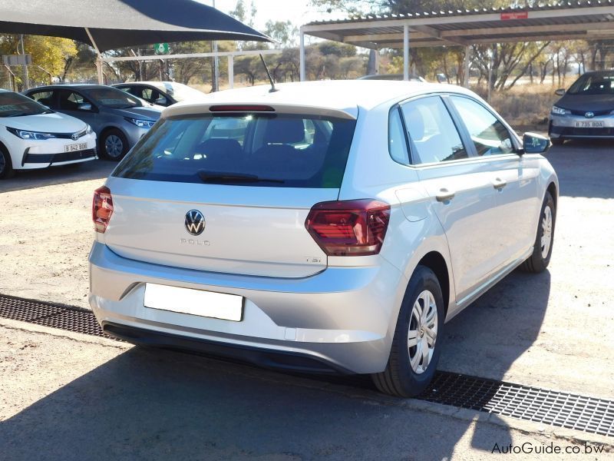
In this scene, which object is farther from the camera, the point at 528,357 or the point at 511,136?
the point at 511,136

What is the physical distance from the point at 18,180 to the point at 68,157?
2.92ft

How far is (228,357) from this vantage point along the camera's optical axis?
12.0 feet

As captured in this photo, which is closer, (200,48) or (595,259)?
(595,259)

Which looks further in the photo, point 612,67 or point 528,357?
point 612,67

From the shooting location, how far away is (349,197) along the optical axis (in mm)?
3482

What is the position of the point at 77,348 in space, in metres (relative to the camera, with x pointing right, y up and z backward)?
(-1.42, -0.73, -4.76)

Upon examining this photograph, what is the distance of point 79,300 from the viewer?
572cm

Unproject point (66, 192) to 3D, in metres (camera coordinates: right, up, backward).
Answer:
(-3.50, 0.55, -11.22)

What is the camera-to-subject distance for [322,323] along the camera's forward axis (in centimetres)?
347

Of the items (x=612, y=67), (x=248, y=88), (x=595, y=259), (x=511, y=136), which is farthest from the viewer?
(x=612, y=67)

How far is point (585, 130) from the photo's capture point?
1576cm

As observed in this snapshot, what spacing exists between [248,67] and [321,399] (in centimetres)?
6236

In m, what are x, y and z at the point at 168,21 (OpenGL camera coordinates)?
(-3.00, 4.53, -16.70)

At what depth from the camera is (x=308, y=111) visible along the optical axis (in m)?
3.78

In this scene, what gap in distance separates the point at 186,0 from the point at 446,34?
8.42 m

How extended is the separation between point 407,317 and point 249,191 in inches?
39.1

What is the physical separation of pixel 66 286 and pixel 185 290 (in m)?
2.76

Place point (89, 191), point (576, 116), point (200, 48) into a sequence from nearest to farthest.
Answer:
point (89, 191), point (576, 116), point (200, 48)

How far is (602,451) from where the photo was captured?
341cm

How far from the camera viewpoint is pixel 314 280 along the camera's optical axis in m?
3.46

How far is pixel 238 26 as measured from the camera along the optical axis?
59.1 feet

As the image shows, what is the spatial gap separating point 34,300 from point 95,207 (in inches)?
79.6
